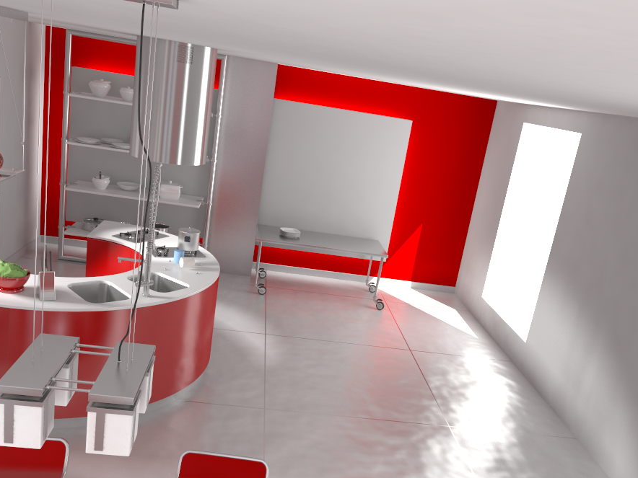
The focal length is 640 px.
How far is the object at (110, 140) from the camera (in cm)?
735.5
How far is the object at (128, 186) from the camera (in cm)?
749.8
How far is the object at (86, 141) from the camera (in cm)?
712.0
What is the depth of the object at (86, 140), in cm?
711.7
